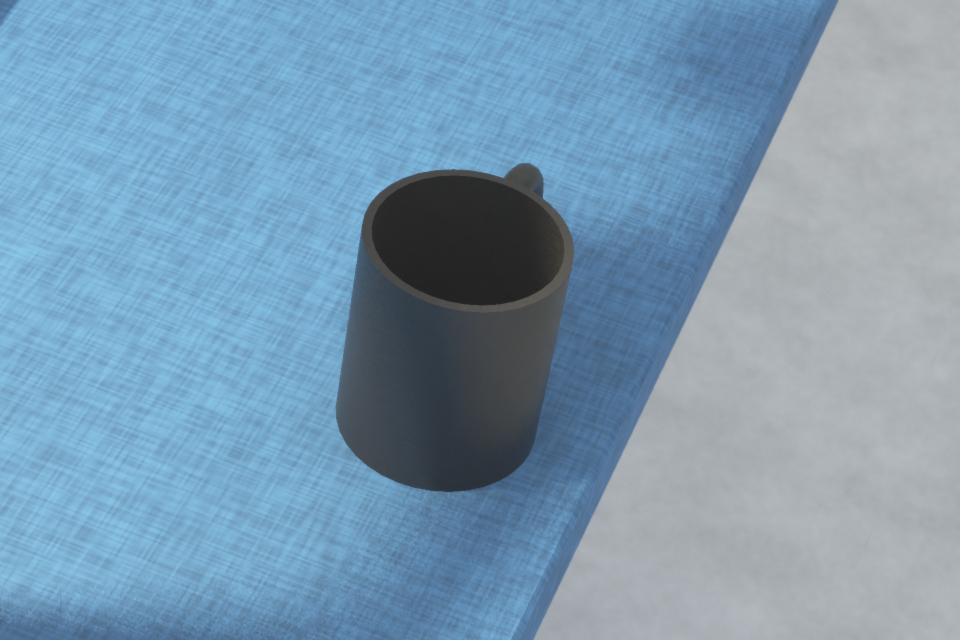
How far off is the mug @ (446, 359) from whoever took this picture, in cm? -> 85.4 centimeters from the camera.
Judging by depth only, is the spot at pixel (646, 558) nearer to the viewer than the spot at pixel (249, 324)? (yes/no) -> No.
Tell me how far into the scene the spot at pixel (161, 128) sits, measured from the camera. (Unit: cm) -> It's roughly 100.3 centimeters from the lens.
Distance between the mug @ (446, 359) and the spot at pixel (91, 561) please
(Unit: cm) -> It's about 12.2 centimeters.
